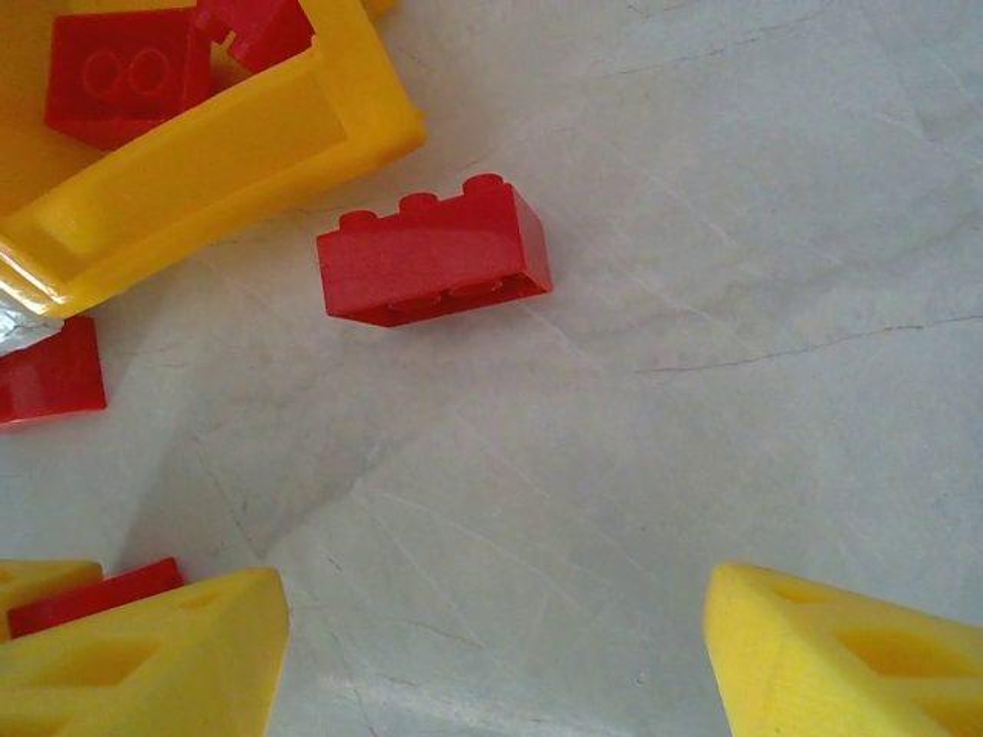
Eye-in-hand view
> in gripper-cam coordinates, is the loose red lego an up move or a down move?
up
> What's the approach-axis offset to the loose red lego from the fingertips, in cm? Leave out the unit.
6.1
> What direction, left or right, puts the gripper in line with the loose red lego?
left
